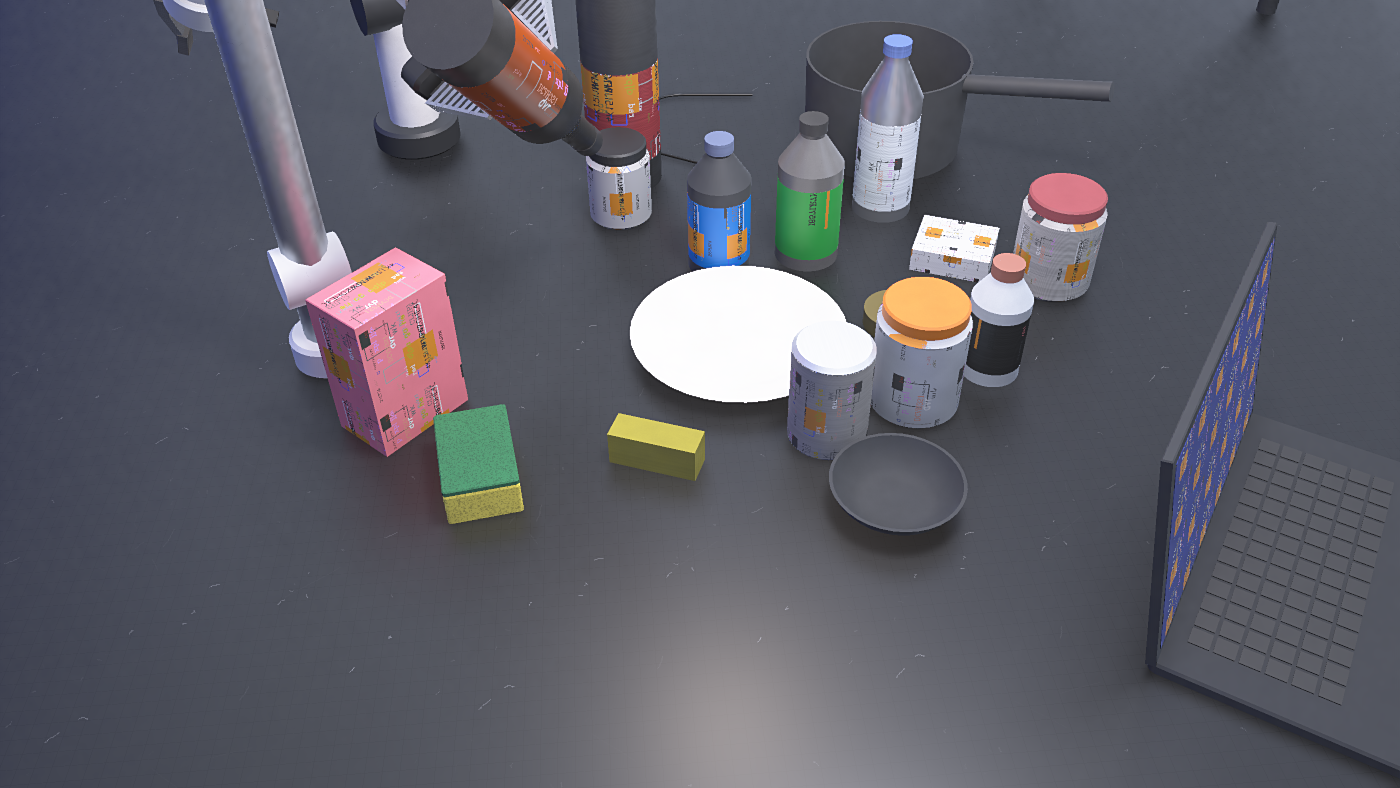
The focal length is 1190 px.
(1) how far the box seen at column 954, row 248 from the bowl seen at column 898, row 483
(a) 0.3 m (b) 0.2 m
Solution: (a)
(2) quick check: the box seen at column 954, row 248 or the bowl seen at column 898, row 483 closer to cam?
(a) the bowl (b) the box
Solution: (a)
(3) Give me the range from the camera to pixel column 891, row 204.
(a) 0.2 m (b) 0.7 m (c) 1.4 m (d) 0.4 m
Solution: (c)
(4) Find the depth of the sponge seen at column 477, row 464.
(a) 0.4 m (b) 0.2 m (c) 1.0 m (d) 0.6 m
Solution: (c)
(5) which one closer to camera, pixel column 1054, row 645 or the bottle seen at column 888, row 136?
(a) pixel column 1054, row 645 (b) the bottle seen at column 888, row 136
Solution: (a)
(6) From where this photo was taken, how far away is pixel column 1384, row 723?
(a) 1.9 m (b) 0.9 m
Solution: (b)
(7) Is pixel column 237, row 160 nearer the camera than pixel column 765, row 310, or is it the reverse?
(a) pixel column 237, row 160 (b) pixel column 765, row 310
Solution: (b)
